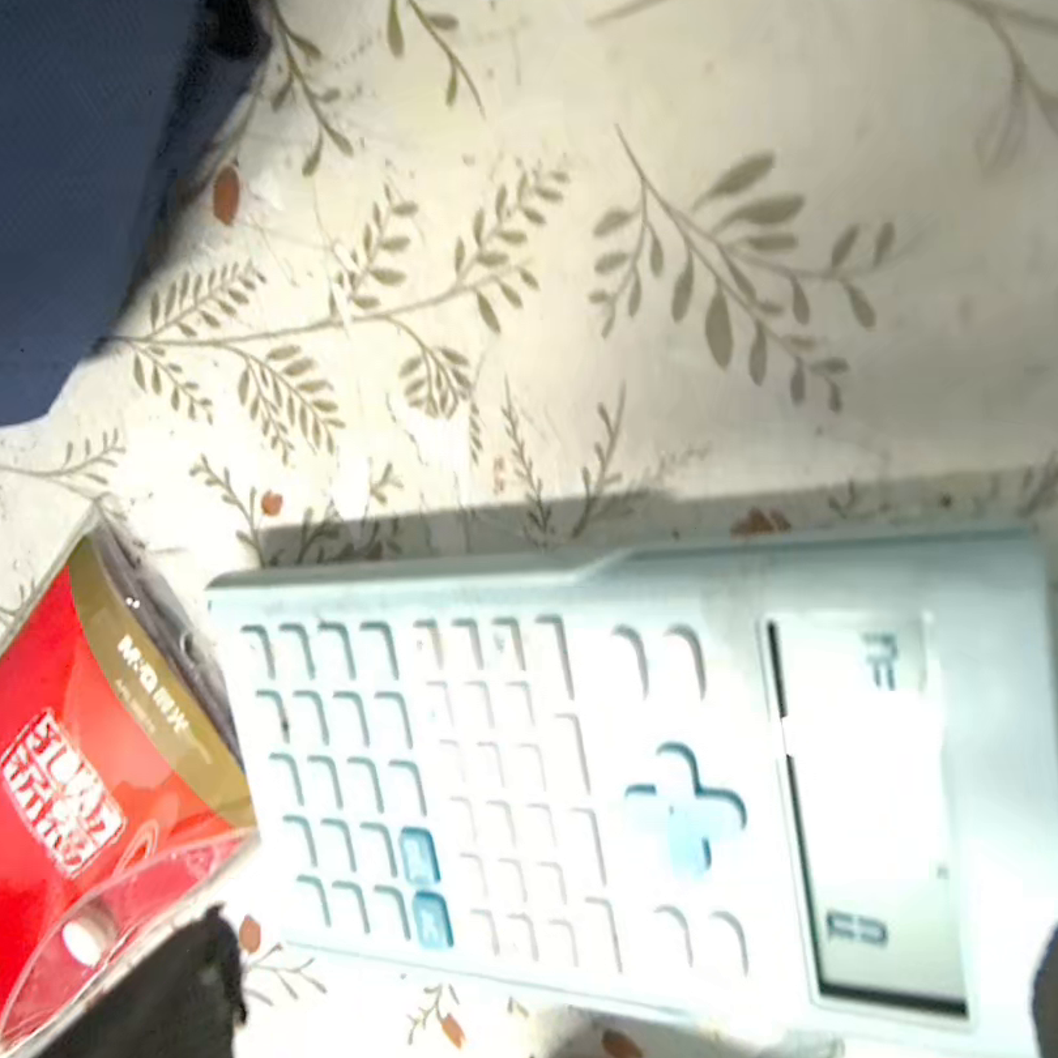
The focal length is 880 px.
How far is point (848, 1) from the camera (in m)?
0.127
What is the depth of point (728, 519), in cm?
15.0
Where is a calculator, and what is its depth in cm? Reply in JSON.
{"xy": [675, 783], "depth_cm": 14.5}
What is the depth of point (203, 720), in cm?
20.7
